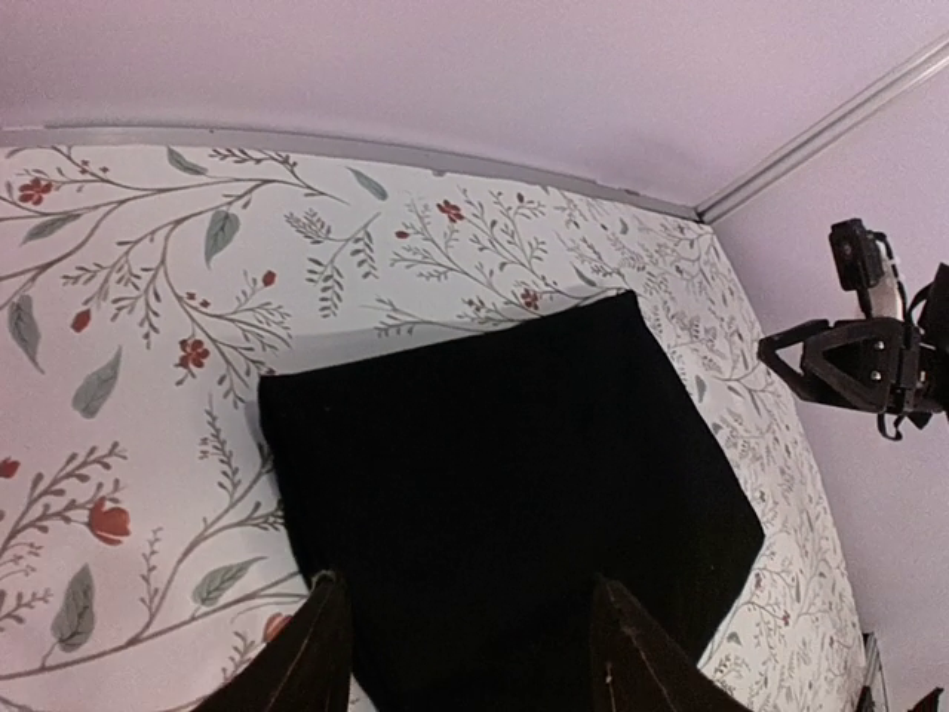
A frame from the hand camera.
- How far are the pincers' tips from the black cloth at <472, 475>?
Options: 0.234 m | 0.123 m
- 0.123 m
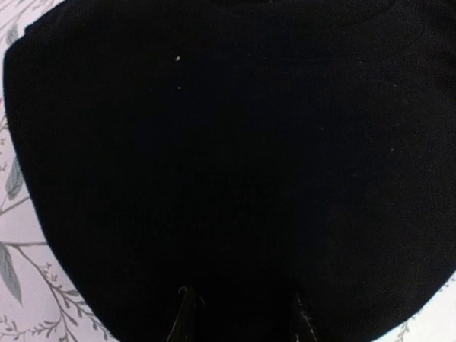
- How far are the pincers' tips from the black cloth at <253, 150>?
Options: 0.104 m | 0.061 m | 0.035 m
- 0.061 m
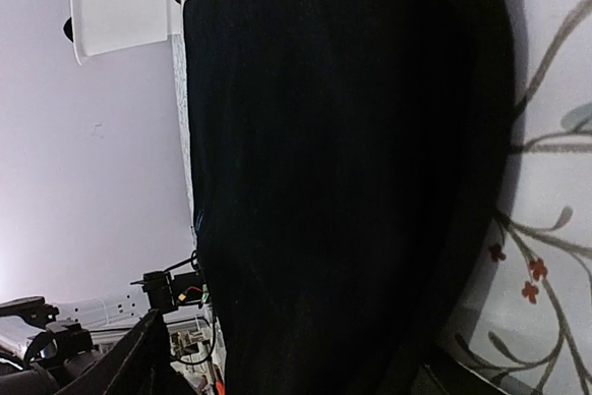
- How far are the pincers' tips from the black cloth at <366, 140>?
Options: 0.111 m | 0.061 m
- 0.061 m
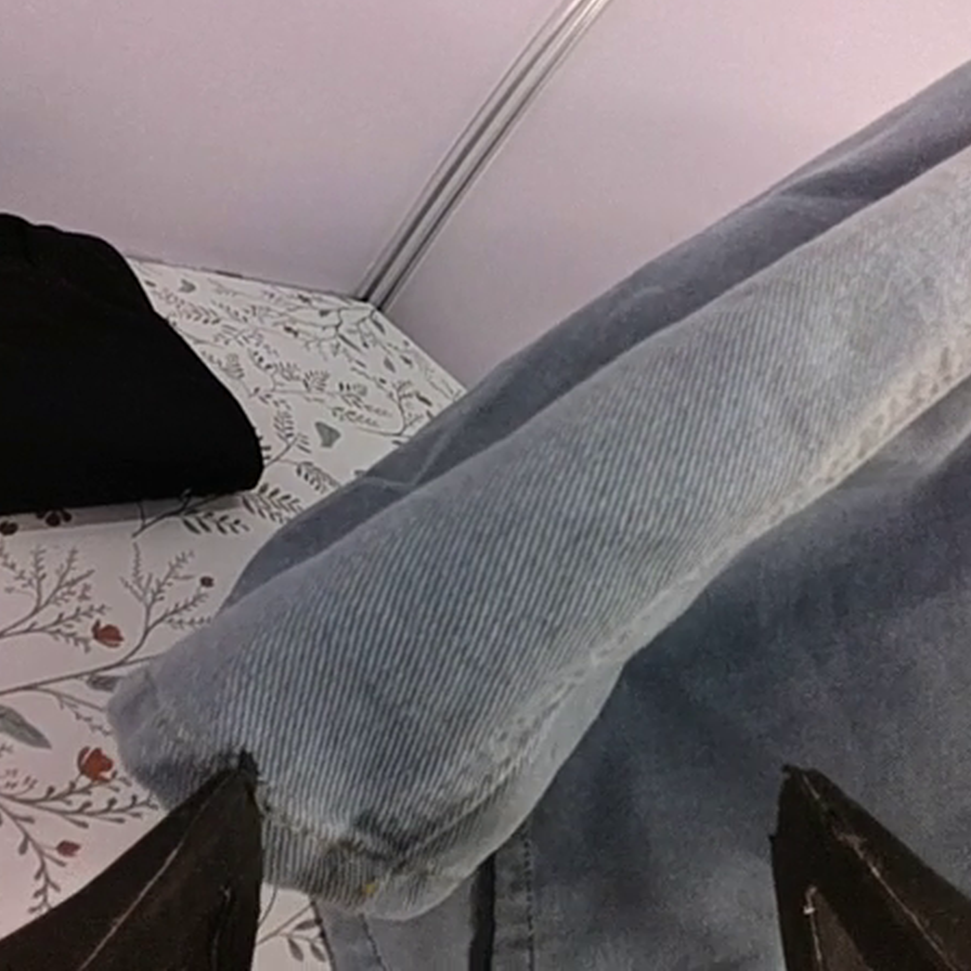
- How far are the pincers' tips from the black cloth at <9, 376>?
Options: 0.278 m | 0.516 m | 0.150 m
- 0.278 m
